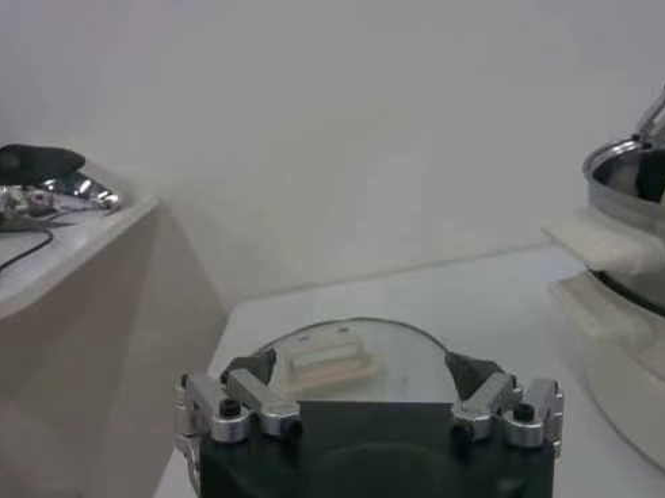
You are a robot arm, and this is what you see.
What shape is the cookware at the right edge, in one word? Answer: Round
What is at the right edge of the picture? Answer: It is stacked cookware with cream-coloured handles.
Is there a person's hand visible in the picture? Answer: No, there isn't.
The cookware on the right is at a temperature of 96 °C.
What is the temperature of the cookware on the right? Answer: The cookware on the right is at 96 °C.
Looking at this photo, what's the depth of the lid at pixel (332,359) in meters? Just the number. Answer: 0.472
